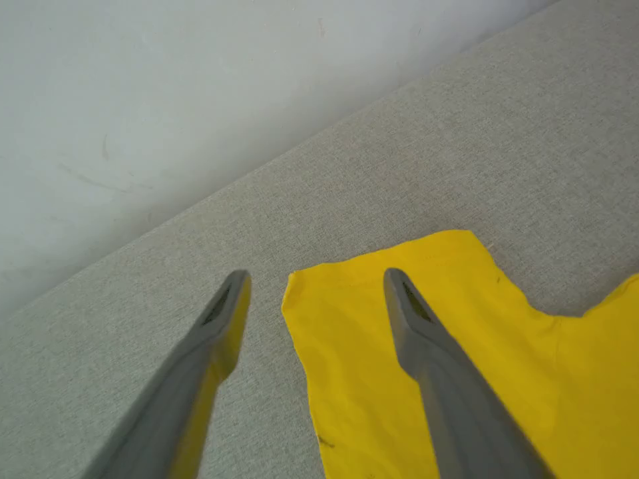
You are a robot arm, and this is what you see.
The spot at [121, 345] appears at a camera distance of 21.3 cm.
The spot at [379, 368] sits 17.4 cm from the camera.
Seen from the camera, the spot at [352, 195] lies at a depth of 23.1 cm.
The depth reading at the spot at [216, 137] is 36.7 cm.
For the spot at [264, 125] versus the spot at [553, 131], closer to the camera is the spot at [553, 131].
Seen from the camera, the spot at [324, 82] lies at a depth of 37.4 cm.
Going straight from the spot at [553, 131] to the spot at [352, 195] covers 14.9 cm.
